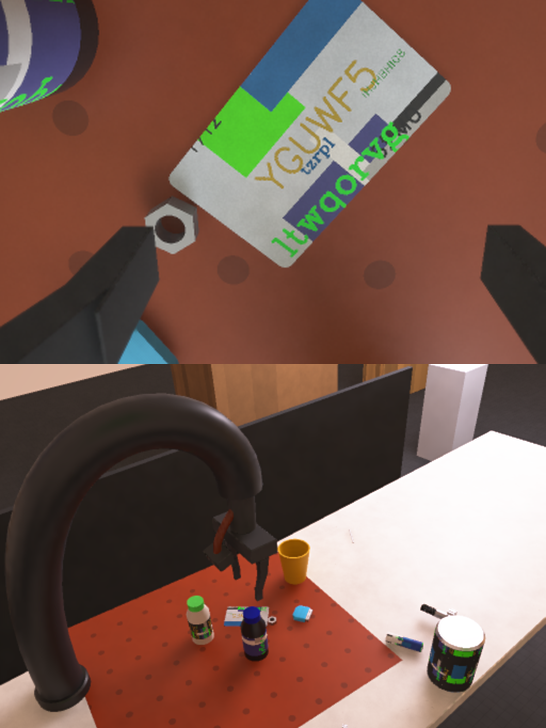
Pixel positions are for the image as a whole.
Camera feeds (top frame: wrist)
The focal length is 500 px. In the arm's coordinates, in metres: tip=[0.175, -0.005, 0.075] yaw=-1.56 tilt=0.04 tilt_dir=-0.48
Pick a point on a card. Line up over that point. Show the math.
Card: at (310, 125)
Going straight down, the gripper lands at: (306, 166)
Offset right in the image ≈ 0.001 m
Offset up in the image ≈ 0.014 m
Image right, in the arm's axes = (cos(yaw), sin(yaw)) = (cos(-1.56), sin(-1.56)) = (0.011, -1.000)
Image up, in the arm's axes = (-sin(yaw), cos(yaw)) = (1.000, 0.011)
Move = offset right · image right + offset up · image up = 0.001 · (0.011, -1.000) + 0.014 · (1.000, 0.011) = (0.014, -0.001) m
New position = tip + move = (0.175, -0.005) + (0.014, -0.001) = (0.189, -0.006) m
Length of the move = √(0.014² + (-0.001)²) = 0.014 m
Lined up to begin with (within 0.02 m)? 0.014 < 0.02, so yes
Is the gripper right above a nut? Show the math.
Nut: at (167, 236)
Going straight down, the gripper lands at: (306, 166)
Offset right in the image ≈ -0.048 m
Offset up in the image ≈ -0.024 m
Image right, in the arm's axes = (cos(yaw), sin(yaw)) = (cos(-1.56), sin(-1.56)) = (0.011, -1.000)
Image up, in the arm's axes = (-sin(yaw), cos(yaw)) = (1.000, 0.011)
Move = offset right · image right + offset up · image up = -0.048 · (0.011, -1.000) + (-0.024) · (1.000, 0.011) = (-0.025, 0.048) m
New position = tip + move = (0.175, -0.005) + (-0.025, 0.048) = (0.150, 0.043) m
Length of the move = √((-0.025)² + 0.048²) = 0.054 m
Lined up (within 0.02 m)? 0.054 ≥ 0.02, so no
